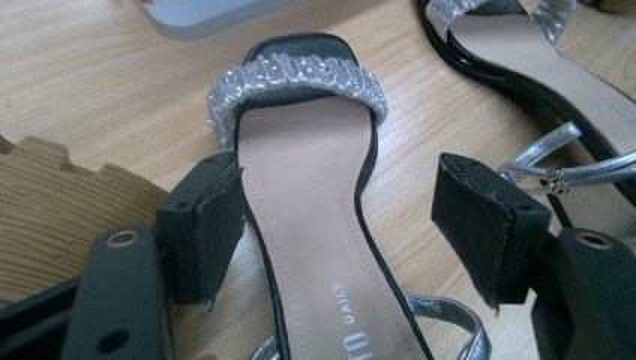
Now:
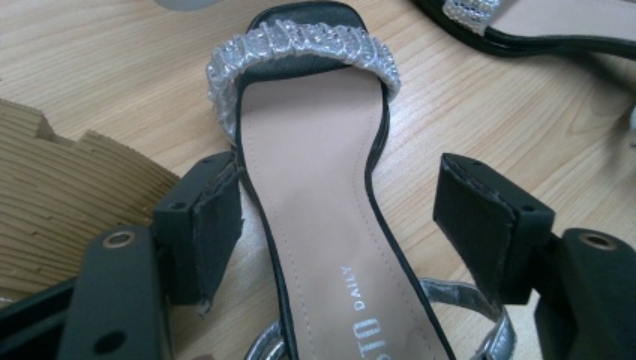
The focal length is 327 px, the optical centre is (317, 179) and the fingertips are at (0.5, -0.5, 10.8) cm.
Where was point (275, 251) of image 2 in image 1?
[271, 269]
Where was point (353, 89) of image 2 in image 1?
[343, 116]
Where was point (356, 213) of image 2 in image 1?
[346, 233]
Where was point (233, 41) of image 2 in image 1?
[232, 73]
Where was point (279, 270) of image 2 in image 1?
[275, 288]
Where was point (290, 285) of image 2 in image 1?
[285, 302]
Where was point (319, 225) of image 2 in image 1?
[312, 245]
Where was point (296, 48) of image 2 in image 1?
[290, 81]
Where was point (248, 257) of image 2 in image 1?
[245, 275]
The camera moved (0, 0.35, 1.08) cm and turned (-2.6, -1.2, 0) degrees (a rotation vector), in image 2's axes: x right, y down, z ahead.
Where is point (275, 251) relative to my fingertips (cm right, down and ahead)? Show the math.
In image 1: (271, 269)
Lens distortion: small
Corrected for the turn = (271, 269) rotated by (2.6, 1.2, 0) degrees = (278, 253)
Shift in x = 278 - 275 = 3 px, too small to triangulate
Estimated depth ~ 12.2 cm
Right of the camera = (x - centre x) * depth / focal length = (275 - 317) * 12.2 / 327 = -1.6 cm
Down from the camera = (y - centre y) * depth / focal length = (251 - 179) * 12.2 / 327 = 2.7 cm
From the fingertips = (right, down, depth) - fingertips = (-1.6, 2.7, 12.2) - (0.5, -0.5, 10.8) = (-2.1, 3.2, 1.4) cm
Would the fingertips close on that exact spot? no
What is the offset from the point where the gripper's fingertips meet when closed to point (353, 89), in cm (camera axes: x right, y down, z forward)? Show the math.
In image 1: (343, 116)
Lens distortion: small, but the shift is too small to rely on once the turn is undone
Estimated depth ~ 17.8 cm
Right of the camera = (x - centre x) * depth / focal length = (353 - 317) * 17.8 / 327 = 2.0 cm
Down from the camera = (y - centre y) * depth / focal length = (89 - 179) * 17.8 / 327 = -4.9 cm
From the fingertips = (right, down, depth) - fingertips = (2.0, -4.9, 17.8) - (0.5, -0.5, 10.8) = (1.5, -4.4, 7.0) cm
Would the fingertips close on that exact spot? no
